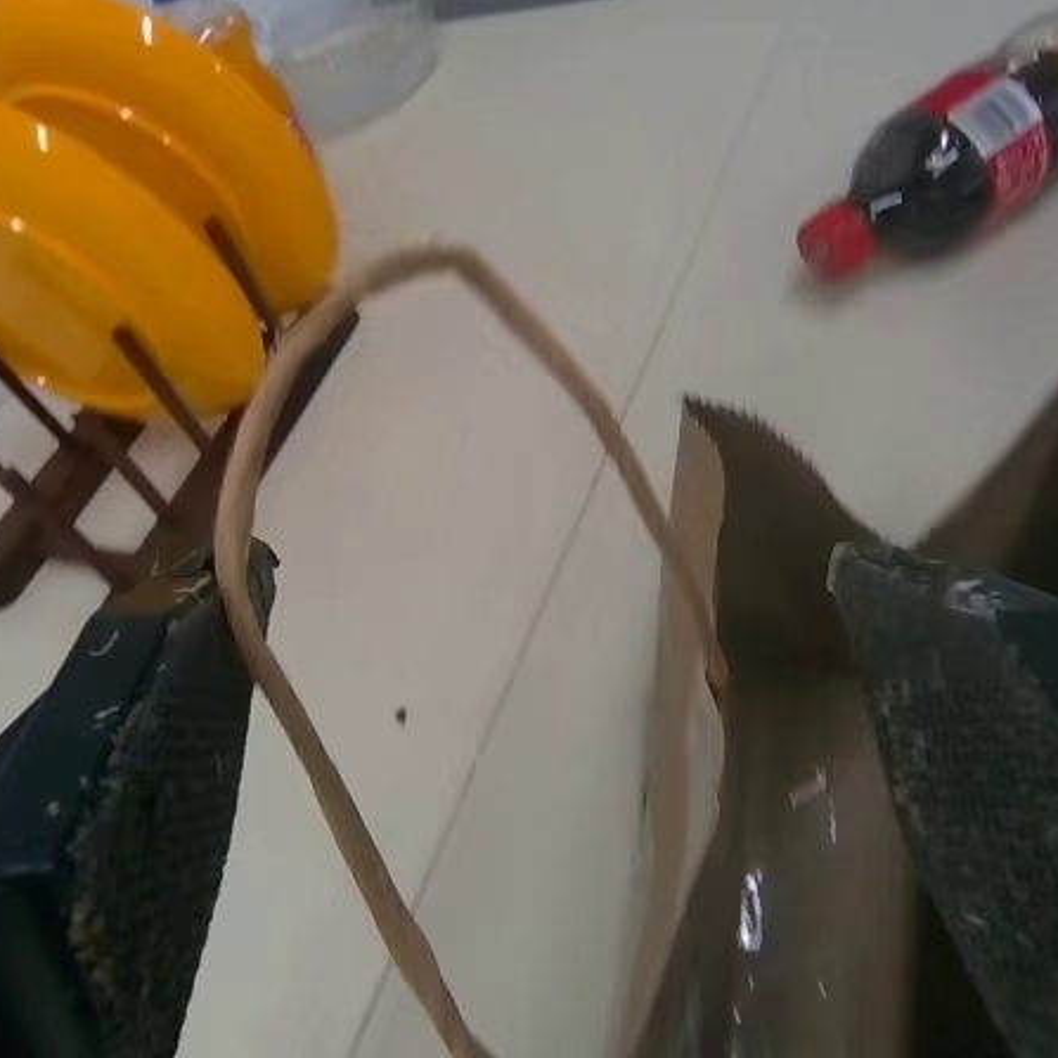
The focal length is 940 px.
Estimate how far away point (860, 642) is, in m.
0.096
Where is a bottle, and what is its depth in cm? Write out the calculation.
Pixel: (978, 145)
Edge pixels: (936, 89), (1020, 209)
Size in pixels = √((1020 − 936)² + (209 − 89)²) = 146 px
Actual size ≈ 5.8 cm
Distance from the camera = focal length × actual size ÷ size in pixels = 940 × 5.8 ÷ 146 = 37.3 cm
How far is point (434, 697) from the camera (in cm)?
32.1
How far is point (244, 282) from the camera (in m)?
0.417
